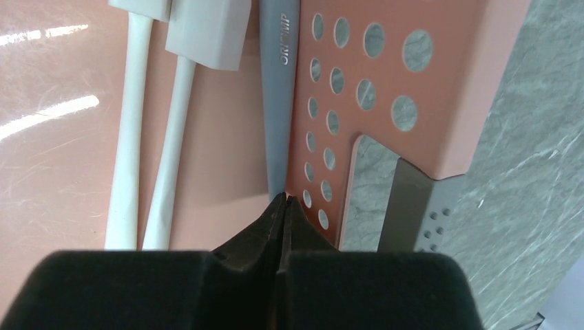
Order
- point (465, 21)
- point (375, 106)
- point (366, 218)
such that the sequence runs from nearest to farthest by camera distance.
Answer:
point (465, 21) < point (375, 106) < point (366, 218)

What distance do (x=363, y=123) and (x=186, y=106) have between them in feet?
0.236

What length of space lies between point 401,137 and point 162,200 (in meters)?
0.105

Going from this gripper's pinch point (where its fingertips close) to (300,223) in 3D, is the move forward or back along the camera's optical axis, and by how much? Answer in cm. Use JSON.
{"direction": "back", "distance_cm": 4.6}

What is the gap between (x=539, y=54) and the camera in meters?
0.182

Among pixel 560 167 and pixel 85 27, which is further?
pixel 560 167

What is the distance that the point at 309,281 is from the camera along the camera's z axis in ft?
0.103

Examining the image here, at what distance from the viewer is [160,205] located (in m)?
0.132

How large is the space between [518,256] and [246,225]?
322 millimetres

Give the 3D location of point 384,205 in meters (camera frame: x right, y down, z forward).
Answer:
(0.058, 0.028, 0.198)

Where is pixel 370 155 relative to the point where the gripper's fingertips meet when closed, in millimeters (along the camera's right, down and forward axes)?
(48, -24, 22)

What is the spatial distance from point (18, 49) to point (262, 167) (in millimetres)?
96

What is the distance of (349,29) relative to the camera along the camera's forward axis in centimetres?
8.9

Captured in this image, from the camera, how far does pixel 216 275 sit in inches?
1.48

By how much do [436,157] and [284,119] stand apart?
0.247ft

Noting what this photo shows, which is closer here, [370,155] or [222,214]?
[222,214]

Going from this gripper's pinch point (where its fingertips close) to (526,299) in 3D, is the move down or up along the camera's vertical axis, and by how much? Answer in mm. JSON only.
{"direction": "down", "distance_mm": 169}

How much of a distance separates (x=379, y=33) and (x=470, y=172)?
0.573 feet

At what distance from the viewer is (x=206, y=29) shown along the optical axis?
9.4 centimetres

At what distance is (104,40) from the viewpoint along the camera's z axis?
9.9 cm

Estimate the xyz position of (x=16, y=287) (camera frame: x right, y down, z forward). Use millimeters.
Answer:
(-123, 55, 130)

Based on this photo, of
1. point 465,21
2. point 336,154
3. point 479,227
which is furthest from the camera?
point 479,227

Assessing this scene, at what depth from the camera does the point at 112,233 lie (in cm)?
13.1

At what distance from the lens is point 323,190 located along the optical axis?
0.384 feet

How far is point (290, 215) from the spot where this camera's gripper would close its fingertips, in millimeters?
37

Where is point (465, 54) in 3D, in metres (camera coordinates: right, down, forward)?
(0.033, -0.021, 0.058)

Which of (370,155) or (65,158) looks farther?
(370,155)
